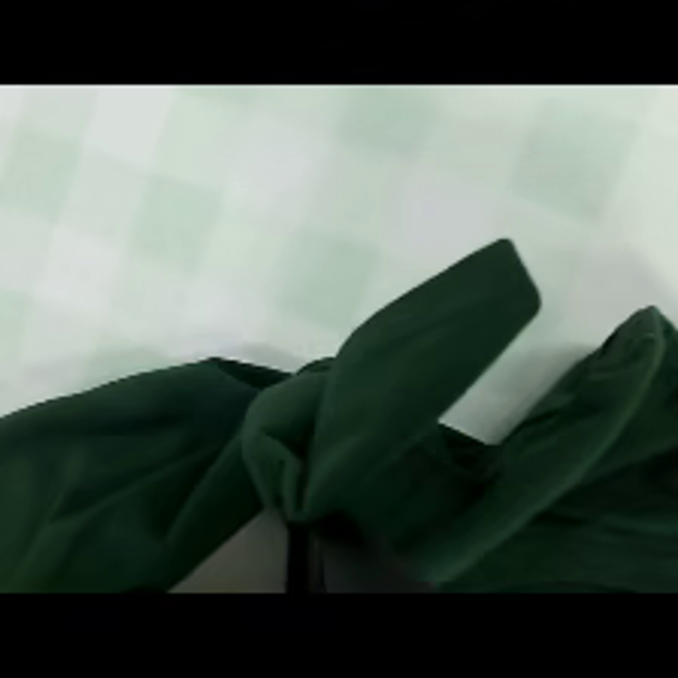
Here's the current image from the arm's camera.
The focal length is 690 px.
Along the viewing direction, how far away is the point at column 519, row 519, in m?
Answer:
0.29 meters.
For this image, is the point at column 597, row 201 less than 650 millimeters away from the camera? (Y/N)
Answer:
Y.
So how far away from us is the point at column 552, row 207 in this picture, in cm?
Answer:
29 centimeters.
